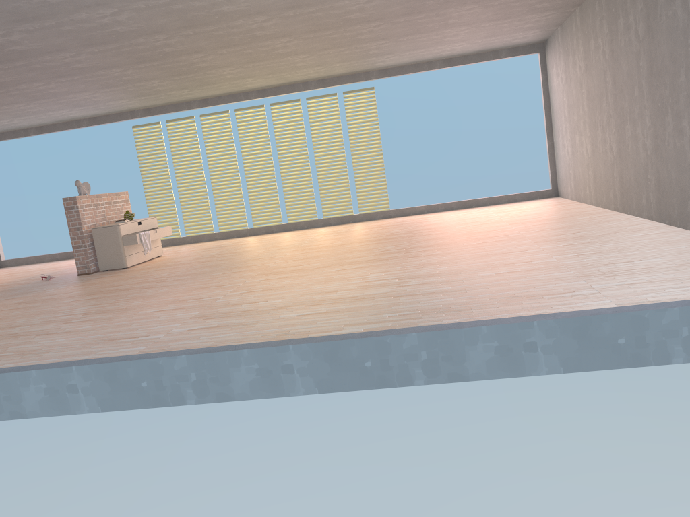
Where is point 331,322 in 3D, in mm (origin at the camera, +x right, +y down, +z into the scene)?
(-78, 376, 3532)

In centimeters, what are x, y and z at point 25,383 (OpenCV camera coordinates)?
(-153, 60, 285)

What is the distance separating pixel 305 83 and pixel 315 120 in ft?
2.11

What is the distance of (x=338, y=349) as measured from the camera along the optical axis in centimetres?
262

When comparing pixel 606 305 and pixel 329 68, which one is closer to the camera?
pixel 606 305

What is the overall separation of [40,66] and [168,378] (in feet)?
17.3

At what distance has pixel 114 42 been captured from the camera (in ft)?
19.7

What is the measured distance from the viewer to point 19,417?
289cm

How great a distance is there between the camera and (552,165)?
9.78 meters

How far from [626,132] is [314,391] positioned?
502cm

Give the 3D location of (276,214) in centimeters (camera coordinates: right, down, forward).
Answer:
(-121, -78, 1056)

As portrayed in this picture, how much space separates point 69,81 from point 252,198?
377 centimetres

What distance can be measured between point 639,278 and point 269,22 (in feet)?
14.4

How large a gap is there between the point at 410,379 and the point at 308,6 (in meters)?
4.32

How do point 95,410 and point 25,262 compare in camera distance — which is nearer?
point 95,410

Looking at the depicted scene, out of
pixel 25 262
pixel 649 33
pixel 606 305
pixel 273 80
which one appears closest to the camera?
pixel 606 305

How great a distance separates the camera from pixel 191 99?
10204 mm

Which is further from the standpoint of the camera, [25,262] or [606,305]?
[25,262]

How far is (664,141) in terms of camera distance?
17.2 ft

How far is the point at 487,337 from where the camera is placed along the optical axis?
252cm

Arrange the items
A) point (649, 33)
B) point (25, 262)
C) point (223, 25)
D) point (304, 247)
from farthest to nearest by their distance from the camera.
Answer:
1. point (25, 262)
2. point (304, 247)
3. point (223, 25)
4. point (649, 33)

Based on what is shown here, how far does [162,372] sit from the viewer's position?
2.75 metres

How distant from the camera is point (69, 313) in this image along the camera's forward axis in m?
5.15
